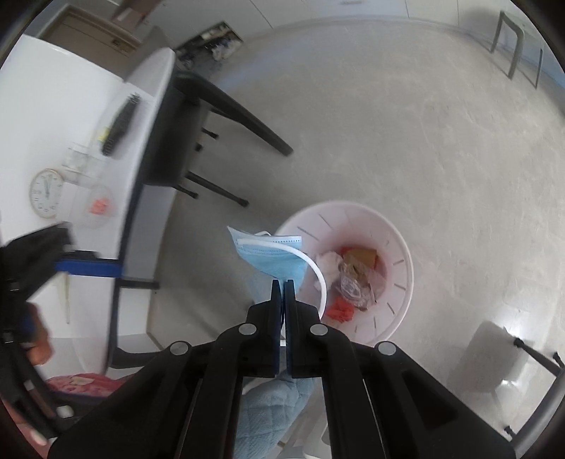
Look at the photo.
Where in the image do you see the bin, and how far from the camera (in centimetres)?
column 403, row 254, 30.1cm
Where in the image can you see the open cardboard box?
can't see any open cardboard box
